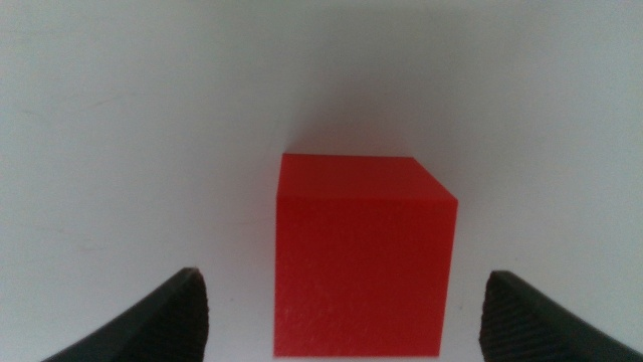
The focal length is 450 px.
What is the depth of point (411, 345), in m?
0.126
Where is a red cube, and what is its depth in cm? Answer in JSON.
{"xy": [363, 255], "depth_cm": 11.8}
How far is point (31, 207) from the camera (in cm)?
16.0
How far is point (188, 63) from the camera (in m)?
0.151
